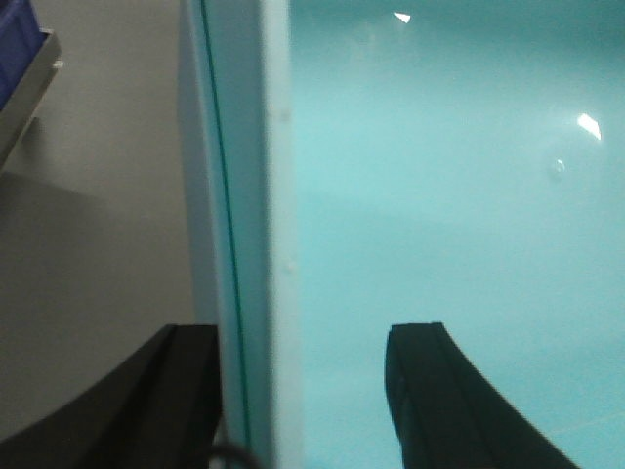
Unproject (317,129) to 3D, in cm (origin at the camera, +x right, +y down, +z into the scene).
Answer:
(0.8, -3.7, 21.3)

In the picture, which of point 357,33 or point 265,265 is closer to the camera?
point 265,265

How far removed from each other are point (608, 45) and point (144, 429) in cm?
25.4

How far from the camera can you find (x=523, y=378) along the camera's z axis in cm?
21.3

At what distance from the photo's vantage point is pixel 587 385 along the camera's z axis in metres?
0.222

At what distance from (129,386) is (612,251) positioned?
0.226m

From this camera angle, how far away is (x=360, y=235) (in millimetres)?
211

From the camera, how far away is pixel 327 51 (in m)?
0.209

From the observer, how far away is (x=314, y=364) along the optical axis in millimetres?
225

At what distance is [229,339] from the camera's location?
0.094m

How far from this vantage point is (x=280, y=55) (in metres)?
0.077

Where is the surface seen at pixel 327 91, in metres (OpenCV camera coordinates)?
(0.012, -0.054, 0.212)

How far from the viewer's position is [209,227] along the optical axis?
0.123 meters

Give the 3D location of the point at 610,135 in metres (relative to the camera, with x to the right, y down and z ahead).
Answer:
(0.146, -0.037, 0.228)

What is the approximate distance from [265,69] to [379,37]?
5.79 inches

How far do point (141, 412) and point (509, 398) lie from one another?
0.609 ft

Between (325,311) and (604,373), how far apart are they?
0.133m

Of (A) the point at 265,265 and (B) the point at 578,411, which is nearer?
(A) the point at 265,265

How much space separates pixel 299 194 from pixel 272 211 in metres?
0.137

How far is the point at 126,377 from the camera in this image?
0.086 meters

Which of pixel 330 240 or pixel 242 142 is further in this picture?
pixel 330 240
